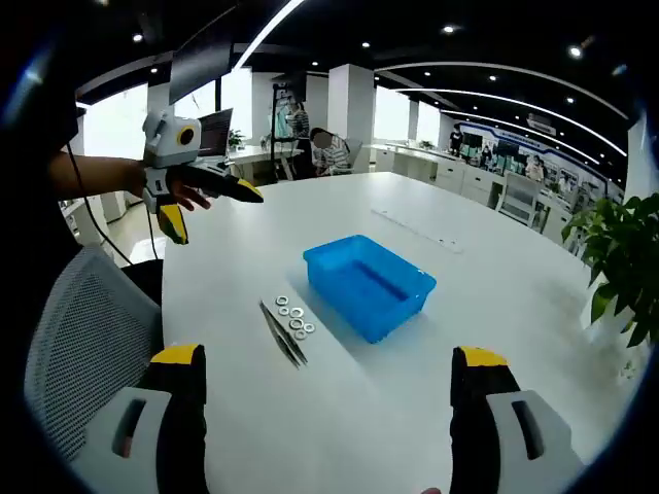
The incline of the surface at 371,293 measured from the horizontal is 1°.
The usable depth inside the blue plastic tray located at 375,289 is 5.3cm.
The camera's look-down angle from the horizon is 30°.
